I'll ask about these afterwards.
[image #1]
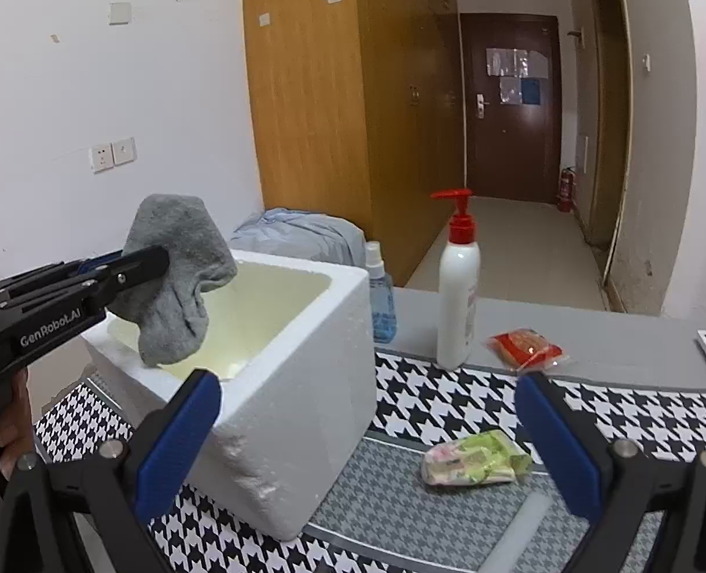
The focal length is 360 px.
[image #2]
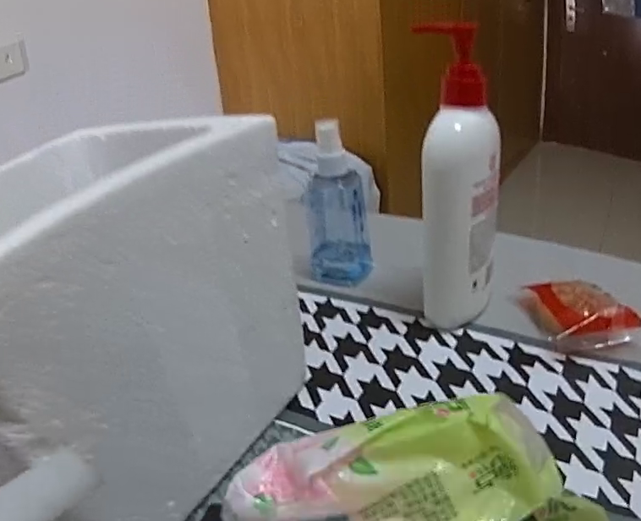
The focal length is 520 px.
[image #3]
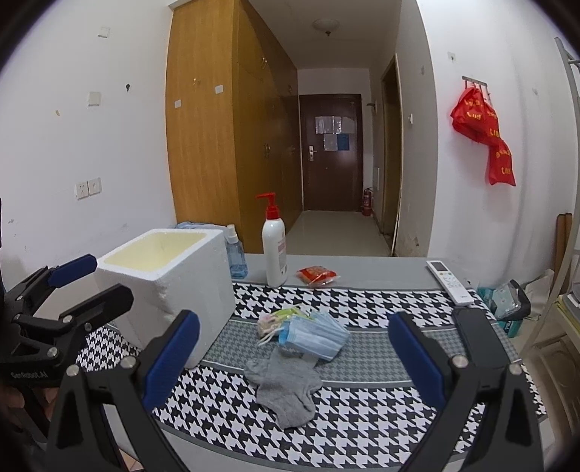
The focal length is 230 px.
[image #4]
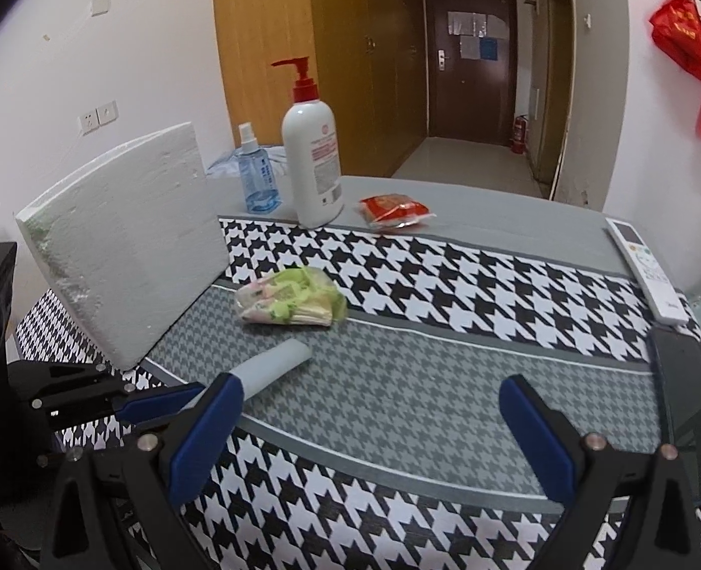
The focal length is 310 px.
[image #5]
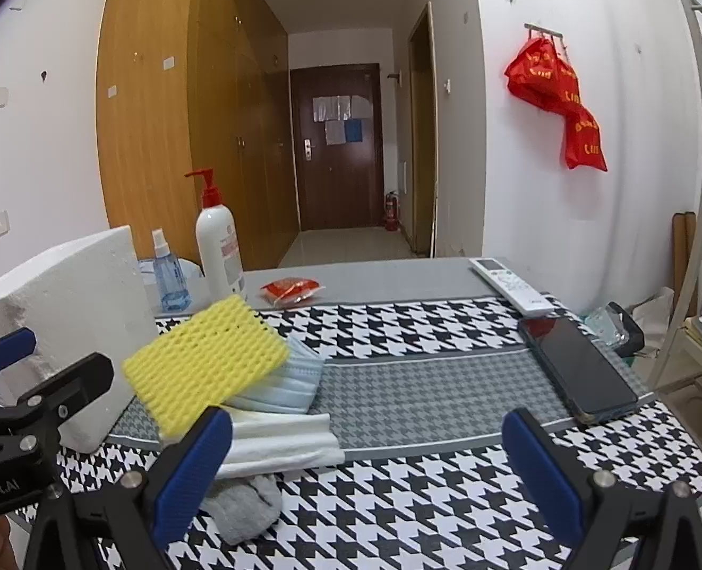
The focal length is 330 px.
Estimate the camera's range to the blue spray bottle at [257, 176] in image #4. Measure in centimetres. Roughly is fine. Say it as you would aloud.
Thirty-eight centimetres
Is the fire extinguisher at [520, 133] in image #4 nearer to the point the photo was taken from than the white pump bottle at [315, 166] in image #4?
No
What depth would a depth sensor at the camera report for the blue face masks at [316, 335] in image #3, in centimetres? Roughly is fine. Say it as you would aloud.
Twenty-nine centimetres
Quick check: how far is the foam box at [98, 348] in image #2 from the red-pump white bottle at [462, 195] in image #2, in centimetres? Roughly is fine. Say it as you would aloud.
Twenty-one centimetres
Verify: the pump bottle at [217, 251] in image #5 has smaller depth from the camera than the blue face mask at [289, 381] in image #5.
No
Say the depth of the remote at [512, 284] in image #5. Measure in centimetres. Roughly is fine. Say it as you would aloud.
Forty-one centimetres
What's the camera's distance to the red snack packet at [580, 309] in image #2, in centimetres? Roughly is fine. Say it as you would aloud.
Thirty centimetres
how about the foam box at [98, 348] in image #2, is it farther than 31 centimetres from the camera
No
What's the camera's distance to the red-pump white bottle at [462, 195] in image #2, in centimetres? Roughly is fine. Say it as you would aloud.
Twenty-nine centimetres
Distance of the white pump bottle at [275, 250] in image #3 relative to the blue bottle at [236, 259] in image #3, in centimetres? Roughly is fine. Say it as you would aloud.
Twelve centimetres
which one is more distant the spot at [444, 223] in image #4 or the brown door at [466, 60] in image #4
The brown door at [466, 60] in image #4
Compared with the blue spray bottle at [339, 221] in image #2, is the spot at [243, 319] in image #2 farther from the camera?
No
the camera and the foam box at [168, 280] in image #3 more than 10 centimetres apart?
Yes
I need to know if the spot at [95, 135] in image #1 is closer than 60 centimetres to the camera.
No
